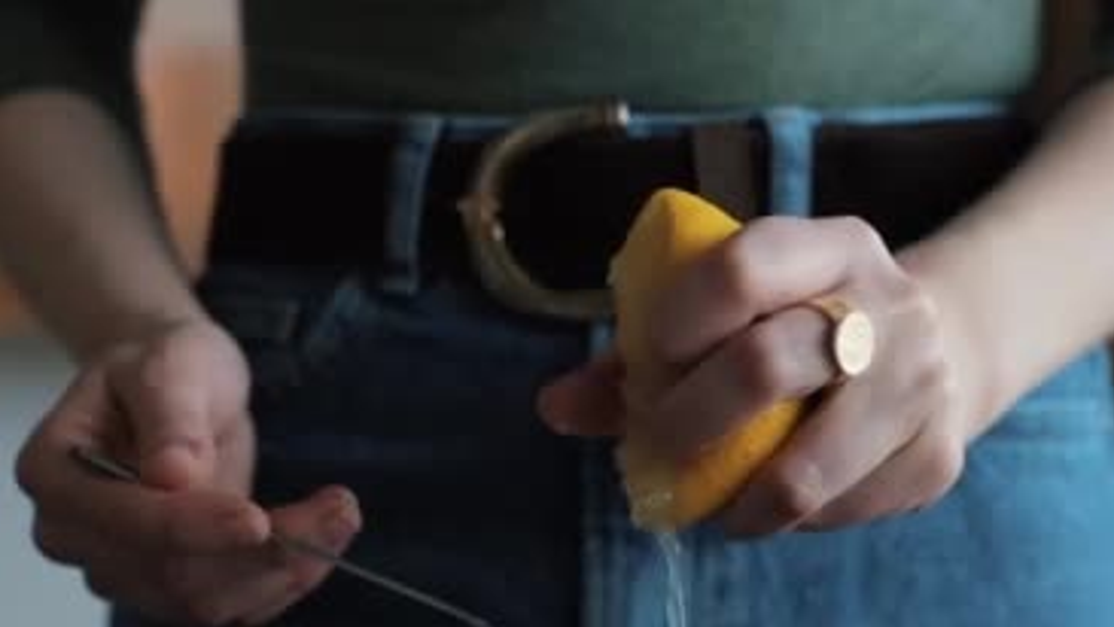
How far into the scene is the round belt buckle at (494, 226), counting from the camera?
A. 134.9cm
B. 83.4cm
A
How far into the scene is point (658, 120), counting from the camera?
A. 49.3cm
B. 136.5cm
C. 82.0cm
B
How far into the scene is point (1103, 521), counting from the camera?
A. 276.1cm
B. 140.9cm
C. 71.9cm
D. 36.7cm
B
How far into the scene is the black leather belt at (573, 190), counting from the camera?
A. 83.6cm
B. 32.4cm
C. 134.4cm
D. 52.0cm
C
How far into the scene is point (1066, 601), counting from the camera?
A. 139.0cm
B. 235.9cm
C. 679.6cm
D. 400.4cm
A
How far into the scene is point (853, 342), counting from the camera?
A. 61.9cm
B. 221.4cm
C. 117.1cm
C
